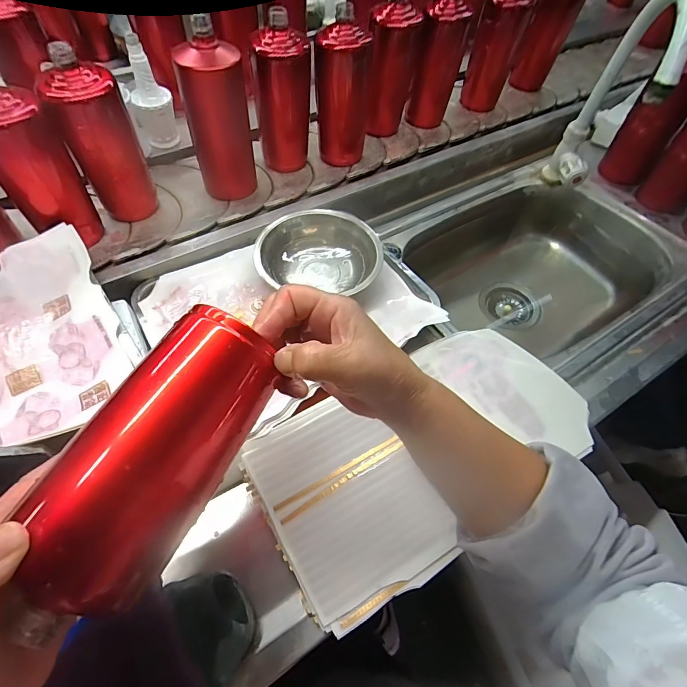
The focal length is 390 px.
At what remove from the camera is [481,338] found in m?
0.503

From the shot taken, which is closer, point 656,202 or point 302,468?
point 302,468

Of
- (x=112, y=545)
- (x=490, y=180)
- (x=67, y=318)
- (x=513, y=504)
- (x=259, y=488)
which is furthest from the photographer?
(x=490, y=180)

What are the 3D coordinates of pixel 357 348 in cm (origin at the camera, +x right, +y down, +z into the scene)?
(0.8, 0.5, 24.0)

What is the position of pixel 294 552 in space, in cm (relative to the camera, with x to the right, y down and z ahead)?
(-4.5, 19.3, 34.0)

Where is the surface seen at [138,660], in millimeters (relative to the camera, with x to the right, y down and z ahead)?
(-151, 235, 268)

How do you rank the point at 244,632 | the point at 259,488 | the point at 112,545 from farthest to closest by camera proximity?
the point at 259,488 → the point at 244,632 → the point at 112,545

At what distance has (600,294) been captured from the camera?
0.696 metres

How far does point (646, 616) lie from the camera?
213mm

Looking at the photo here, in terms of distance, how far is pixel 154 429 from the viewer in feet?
0.666

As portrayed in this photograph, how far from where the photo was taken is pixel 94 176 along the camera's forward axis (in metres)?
0.524

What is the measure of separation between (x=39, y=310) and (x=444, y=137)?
0.713 m

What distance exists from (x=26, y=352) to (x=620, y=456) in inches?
51.26

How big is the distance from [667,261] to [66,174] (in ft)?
2.960

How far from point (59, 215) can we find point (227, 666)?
541mm

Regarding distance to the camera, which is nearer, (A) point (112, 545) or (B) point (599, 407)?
(A) point (112, 545)

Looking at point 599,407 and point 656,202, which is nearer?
point 599,407

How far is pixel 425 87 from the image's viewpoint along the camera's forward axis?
0.755 m

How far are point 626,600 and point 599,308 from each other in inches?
22.58

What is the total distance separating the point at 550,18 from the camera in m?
0.843

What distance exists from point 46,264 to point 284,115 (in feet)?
1.291

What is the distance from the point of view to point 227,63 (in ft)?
1.630

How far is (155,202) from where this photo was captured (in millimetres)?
596
